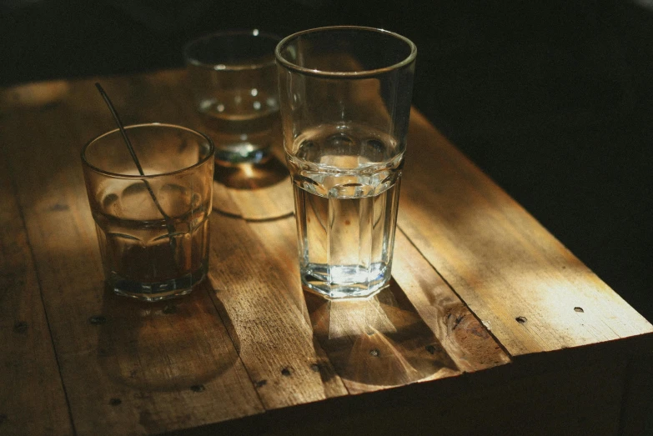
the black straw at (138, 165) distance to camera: 67.9 centimetres
